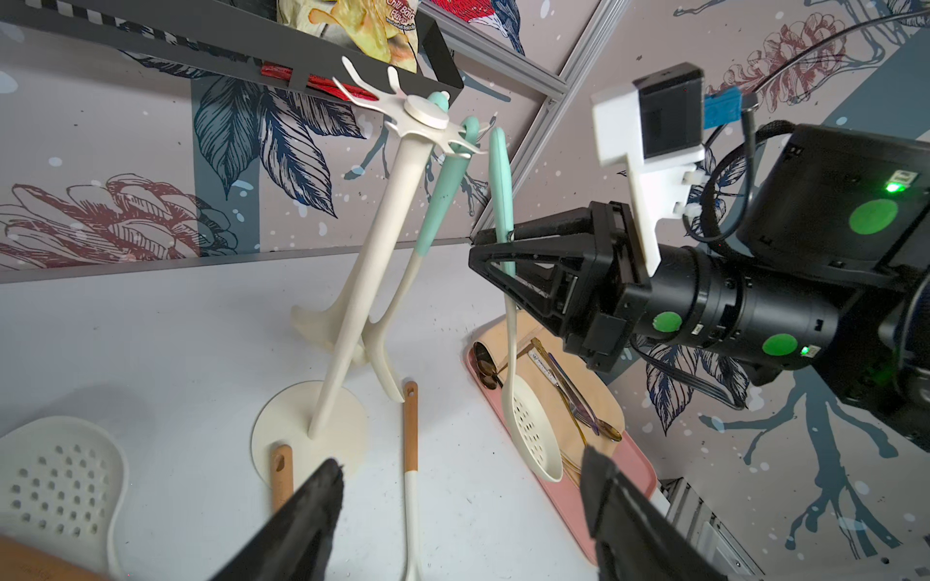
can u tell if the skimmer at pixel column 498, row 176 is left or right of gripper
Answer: right
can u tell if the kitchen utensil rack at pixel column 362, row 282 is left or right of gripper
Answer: left
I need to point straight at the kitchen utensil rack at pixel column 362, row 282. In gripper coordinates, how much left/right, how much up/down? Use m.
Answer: 0.080 m to the left and 0.029 m down
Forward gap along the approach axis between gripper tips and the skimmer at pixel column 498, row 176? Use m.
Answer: 0.147 m
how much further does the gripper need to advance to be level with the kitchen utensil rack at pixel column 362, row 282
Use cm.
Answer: 17.2 cm
